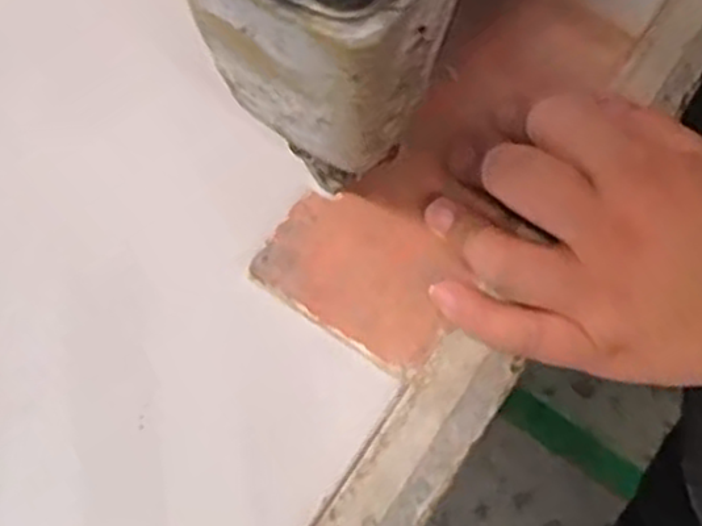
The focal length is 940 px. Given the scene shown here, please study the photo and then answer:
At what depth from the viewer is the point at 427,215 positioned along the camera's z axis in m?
0.352

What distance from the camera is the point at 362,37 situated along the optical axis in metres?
0.210

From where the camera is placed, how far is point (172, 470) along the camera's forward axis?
34.6 centimetres

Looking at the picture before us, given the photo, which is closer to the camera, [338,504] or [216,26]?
[216,26]

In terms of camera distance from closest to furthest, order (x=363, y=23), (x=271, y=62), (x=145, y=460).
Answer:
(x=363, y=23)
(x=271, y=62)
(x=145, y=460)

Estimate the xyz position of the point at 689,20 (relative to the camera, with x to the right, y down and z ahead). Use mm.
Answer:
(142, -101, 386)

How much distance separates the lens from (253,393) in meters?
0.357

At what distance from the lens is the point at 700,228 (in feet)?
1.018

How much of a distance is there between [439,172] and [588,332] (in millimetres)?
84

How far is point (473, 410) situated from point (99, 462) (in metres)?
0.136

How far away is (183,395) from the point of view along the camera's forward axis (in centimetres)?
35.5

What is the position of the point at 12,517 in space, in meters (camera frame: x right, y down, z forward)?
(-0.118, 0.088, 0.335)

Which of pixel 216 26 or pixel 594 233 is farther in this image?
pixel 594 233

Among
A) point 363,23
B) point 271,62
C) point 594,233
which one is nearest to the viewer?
point 363,23

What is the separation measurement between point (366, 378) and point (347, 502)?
0.051 m

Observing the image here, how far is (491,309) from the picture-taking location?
1.081 ft

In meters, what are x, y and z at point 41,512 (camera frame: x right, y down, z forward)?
(-0.108, 0.087, 0.336)

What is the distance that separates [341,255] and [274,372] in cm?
5.2

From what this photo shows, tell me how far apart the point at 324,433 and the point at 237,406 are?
0.034 m

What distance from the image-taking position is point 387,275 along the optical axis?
1.145 ft

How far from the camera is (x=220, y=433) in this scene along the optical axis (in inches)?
13.83

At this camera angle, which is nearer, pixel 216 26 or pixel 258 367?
pixel 216 26

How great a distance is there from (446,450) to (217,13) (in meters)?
0.172
